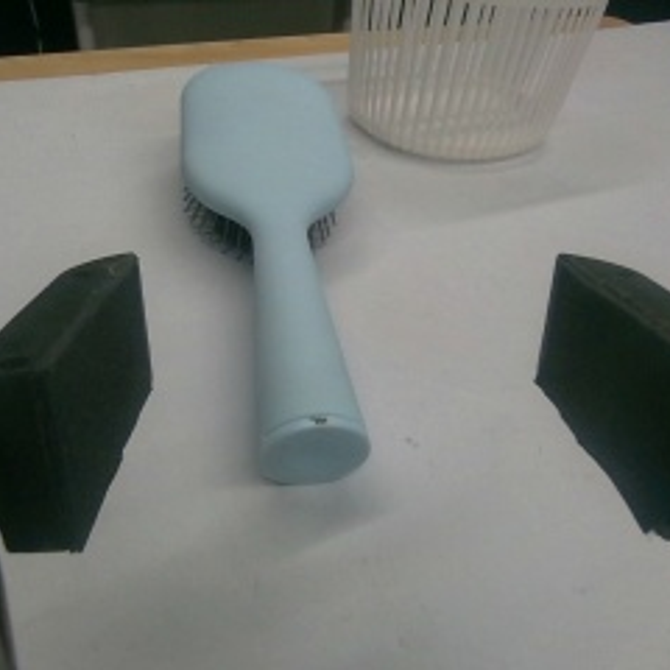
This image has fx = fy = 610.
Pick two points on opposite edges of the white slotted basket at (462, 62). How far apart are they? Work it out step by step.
Actual size ≈ 12.1 cm
Edges: (350, 79), (570, 79)
Size in the image = 570 − 350 = 220 px
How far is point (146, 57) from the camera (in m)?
0.462
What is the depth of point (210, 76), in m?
0.280
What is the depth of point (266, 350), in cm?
18.0
